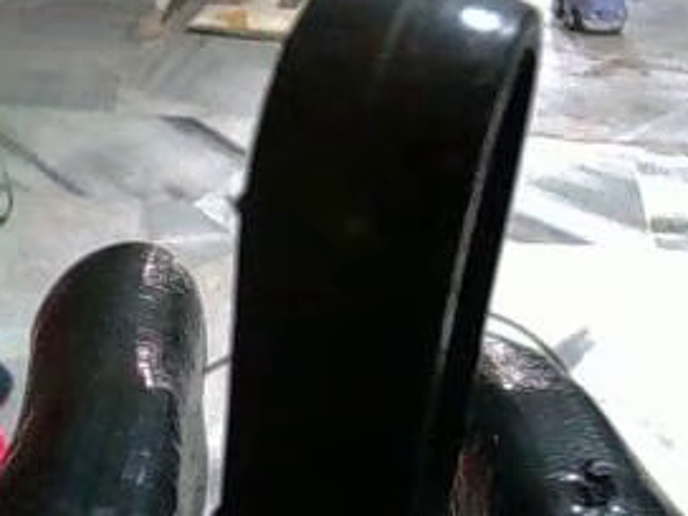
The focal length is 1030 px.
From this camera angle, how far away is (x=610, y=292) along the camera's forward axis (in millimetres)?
1476

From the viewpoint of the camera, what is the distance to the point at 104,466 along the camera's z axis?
0.204ft

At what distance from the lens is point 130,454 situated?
6.4 cm

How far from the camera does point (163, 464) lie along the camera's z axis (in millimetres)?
65

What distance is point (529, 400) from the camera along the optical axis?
0.073 meters

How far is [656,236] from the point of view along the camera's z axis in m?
1.606

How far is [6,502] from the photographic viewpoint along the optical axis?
0.201 ft

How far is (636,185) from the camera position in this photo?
172.9 centimetres

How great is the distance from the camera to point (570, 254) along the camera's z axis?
5.082 ft
